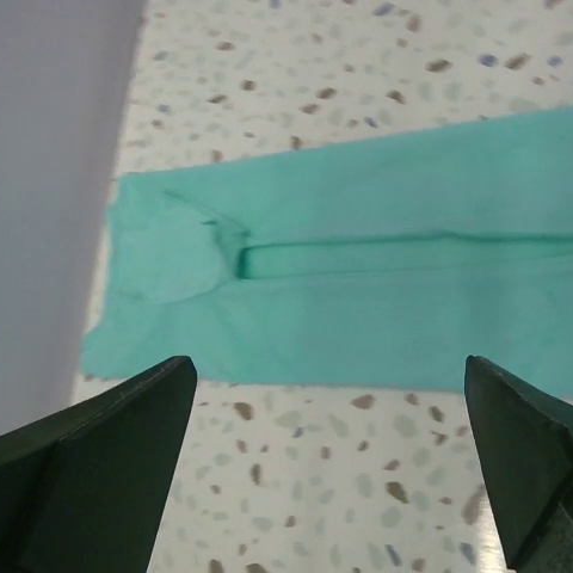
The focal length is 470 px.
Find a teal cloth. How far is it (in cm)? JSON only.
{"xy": [509, 239], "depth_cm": 36.7}
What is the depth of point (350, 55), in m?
0.483
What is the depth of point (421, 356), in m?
0.377
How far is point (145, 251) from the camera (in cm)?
54.7
